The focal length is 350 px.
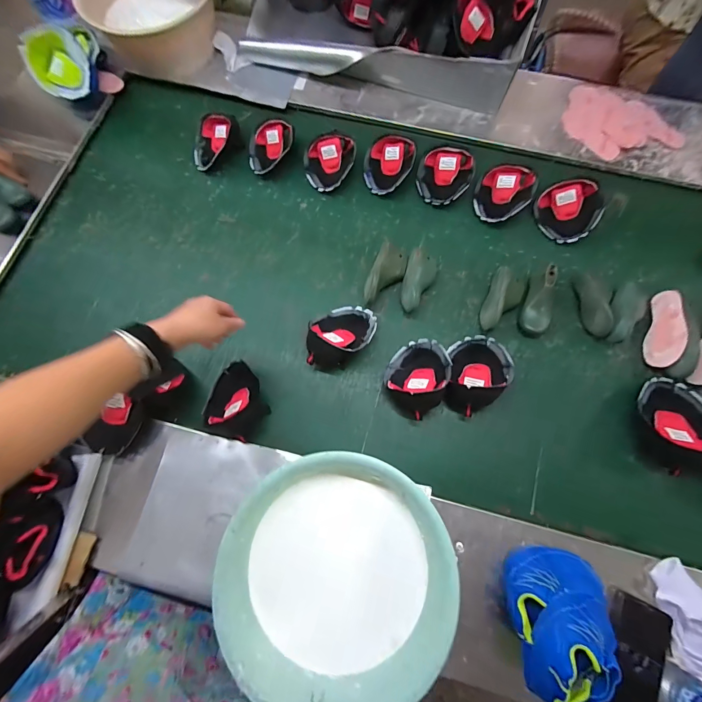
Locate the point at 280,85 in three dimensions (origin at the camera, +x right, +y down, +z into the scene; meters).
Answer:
(-0.173, -0.652, 0.847)

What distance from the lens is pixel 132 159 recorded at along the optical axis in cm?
79.8

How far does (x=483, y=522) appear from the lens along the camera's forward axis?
1.896ft

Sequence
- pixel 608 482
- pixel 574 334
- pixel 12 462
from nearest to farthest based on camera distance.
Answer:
1. pixel 12 462
2. pixel 608 482
3. pixel 574 334

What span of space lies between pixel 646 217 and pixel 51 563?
1.279 meters

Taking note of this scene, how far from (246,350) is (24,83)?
35.95 inches

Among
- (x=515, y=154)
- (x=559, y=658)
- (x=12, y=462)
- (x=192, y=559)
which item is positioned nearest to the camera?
(x=12, y=462)

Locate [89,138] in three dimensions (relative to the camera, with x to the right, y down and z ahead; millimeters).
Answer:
(-615, -501, 814)

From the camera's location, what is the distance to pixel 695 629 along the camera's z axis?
504mm

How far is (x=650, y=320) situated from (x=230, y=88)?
3.561 ft

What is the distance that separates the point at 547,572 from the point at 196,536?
54.7 cm

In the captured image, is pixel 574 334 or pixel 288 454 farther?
pixel 574 334

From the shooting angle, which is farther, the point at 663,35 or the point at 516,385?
the point at 663,35

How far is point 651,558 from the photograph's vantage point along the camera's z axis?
0.558 meters

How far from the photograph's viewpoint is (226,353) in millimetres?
678

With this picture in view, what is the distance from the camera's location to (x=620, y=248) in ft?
2.399

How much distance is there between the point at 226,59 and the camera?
2.787 feet

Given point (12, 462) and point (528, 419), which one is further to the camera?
point (528, 419)

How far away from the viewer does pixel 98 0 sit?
31.34 inches

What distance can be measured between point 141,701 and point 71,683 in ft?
0.338

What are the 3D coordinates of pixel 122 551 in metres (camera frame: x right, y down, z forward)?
(-0.365, 0.321, 0.552)

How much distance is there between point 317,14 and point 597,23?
2.532 ft

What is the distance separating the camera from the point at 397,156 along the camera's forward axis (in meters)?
0.761
